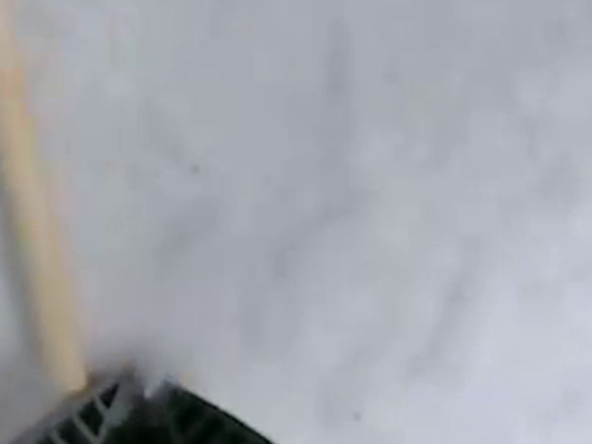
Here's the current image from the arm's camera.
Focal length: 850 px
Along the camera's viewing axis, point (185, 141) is 0.11 meters out.
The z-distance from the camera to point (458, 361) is 0.13 meters.
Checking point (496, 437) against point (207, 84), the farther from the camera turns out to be point (496, 437).
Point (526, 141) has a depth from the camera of 0.12 meters.
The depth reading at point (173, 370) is 0.13 meters.
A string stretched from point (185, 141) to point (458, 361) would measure 0.05 meters.
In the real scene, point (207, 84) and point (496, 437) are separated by 0.07 meters, point to point.
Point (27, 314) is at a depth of 0.12 meters.
